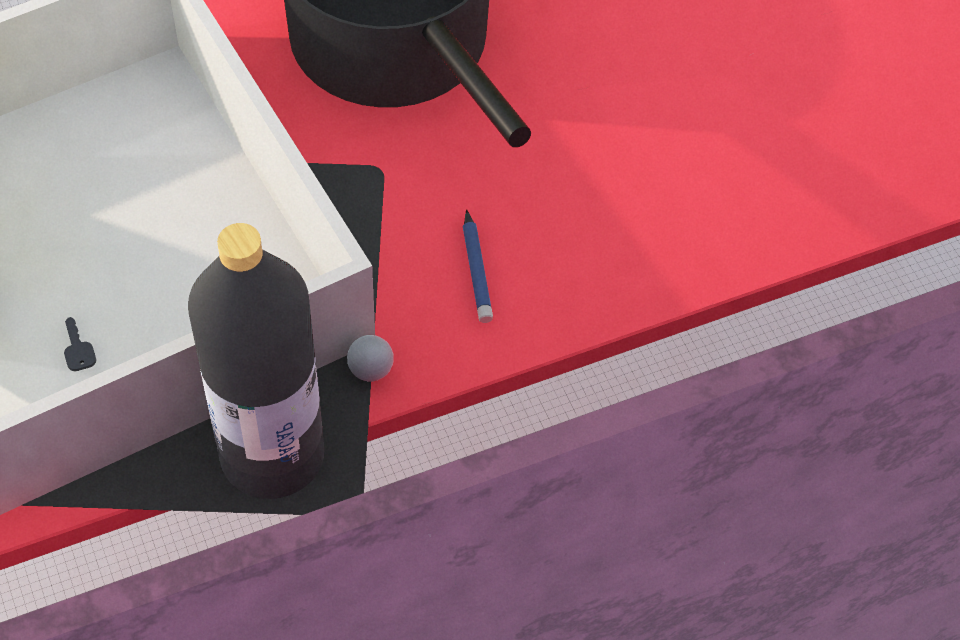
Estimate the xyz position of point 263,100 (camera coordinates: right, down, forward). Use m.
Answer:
(-0.188, -0.190, 1.522)

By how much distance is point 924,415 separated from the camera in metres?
1.285

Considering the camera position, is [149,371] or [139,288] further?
[139,288]

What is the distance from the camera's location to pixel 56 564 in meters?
2.367

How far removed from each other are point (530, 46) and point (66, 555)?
1.069m

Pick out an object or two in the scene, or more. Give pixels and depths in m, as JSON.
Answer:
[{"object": "marker", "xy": [477, 270], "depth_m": 1.563}, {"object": "key", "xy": [78, 349], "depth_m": 1.515}]

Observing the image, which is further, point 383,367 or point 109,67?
point 109,67

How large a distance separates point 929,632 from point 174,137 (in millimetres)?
909

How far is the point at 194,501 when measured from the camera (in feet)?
4.750

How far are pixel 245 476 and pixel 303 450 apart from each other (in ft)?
0.184

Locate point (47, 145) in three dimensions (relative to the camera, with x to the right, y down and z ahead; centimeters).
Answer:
(-40.3, -16.3, 163.6)

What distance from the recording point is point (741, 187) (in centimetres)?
163.6

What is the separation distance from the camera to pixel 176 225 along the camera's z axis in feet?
5.222

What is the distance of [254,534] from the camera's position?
3.454 feet

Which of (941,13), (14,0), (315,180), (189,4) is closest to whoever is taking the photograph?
(315,180)

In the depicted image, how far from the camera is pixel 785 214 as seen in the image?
1620mm

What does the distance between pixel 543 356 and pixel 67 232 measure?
0.445 m

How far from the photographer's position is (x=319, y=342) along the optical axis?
4.874ft
